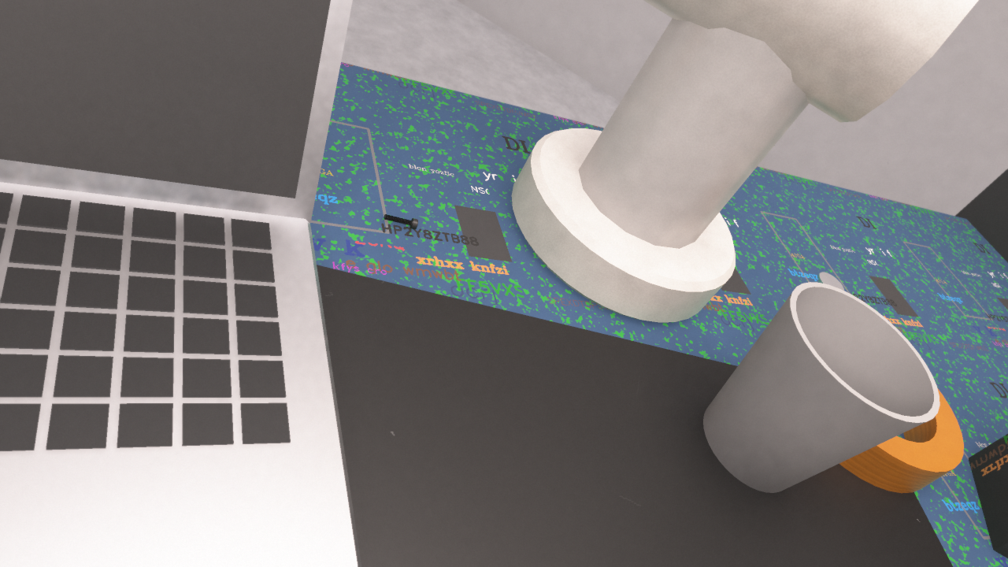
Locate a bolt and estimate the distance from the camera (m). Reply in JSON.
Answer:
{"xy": [402, 220], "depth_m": 0.375}

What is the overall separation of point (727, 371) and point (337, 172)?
9.68 inches

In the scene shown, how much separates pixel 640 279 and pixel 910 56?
15.8 centimetres

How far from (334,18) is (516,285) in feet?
0.529

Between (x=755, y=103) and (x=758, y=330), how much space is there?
0.548ft

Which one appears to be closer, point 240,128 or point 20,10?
point 20,10

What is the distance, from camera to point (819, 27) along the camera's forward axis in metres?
0.304

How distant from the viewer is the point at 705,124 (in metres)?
0.352

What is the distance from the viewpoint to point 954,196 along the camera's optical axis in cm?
237.3

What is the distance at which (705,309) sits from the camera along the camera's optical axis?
0.445 meters

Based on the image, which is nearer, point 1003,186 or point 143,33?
point 143,33

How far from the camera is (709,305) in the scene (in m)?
0.450

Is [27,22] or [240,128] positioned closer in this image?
[27,22]

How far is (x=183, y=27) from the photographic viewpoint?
0.912 feet

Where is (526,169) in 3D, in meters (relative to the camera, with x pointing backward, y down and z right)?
(-0.420, -0.067, 0.013)

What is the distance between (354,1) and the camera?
2.254 m

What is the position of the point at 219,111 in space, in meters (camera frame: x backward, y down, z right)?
(-0.296, -0.072, -0.118)

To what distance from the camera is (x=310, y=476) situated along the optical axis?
0.247 m
